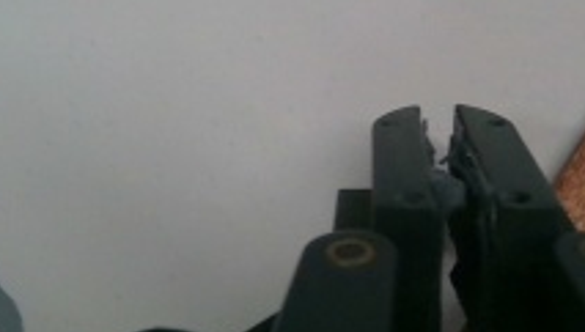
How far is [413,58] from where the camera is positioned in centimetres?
12.3

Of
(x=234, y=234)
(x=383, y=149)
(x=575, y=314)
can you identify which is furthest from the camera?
(x=234, y=234)

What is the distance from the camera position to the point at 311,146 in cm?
12.4

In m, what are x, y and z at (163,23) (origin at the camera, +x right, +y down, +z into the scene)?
(-0.028, -0.032, 0.138)

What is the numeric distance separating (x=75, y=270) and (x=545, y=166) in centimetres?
9.7

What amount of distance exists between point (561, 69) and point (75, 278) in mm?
108

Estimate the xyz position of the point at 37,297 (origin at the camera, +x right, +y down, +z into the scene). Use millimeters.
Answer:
(-51, 26, 132)

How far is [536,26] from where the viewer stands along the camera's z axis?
0.386 ft

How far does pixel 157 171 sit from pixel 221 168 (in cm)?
1.4

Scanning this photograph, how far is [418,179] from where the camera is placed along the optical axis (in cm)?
7.9

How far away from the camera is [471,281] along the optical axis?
0.266 feet

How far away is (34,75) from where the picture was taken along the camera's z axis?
0.143 m

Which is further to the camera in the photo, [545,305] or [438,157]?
[438,157]

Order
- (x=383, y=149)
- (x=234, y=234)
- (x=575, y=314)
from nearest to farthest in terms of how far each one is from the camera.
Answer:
1. (x=575, y=314)
2. (x=383, y=149)
3. (x=234, y=234)

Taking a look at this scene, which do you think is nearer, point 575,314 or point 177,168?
point 575,314

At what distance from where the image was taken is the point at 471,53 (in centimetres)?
12.0

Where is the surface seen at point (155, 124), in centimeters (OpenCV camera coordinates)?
(-2.9, -0.9, 13.4)

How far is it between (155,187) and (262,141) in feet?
0.079

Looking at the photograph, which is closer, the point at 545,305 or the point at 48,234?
the point at 545,305

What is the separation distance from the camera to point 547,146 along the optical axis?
0.368 feet

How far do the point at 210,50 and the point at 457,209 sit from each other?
7.2cm

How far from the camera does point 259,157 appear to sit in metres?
0.126
